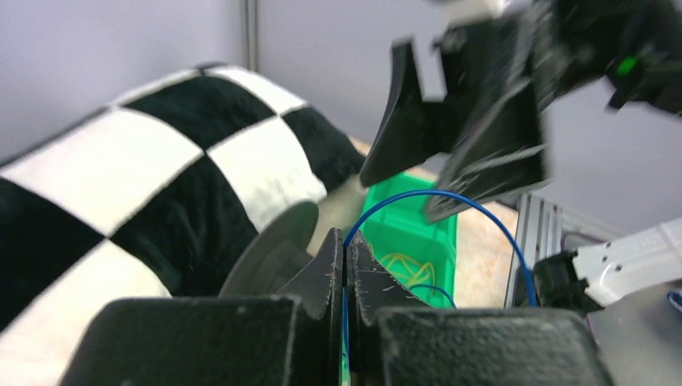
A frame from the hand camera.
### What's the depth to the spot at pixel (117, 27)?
548mm.

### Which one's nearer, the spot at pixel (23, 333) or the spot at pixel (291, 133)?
The spot at pixel (23, 333).

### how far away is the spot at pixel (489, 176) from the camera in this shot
212mm.

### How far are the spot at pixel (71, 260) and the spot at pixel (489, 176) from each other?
379mm.

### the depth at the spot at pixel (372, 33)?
715mm.

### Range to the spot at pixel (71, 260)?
330mm.

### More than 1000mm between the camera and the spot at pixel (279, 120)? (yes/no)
No.

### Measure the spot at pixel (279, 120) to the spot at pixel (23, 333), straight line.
382mm.

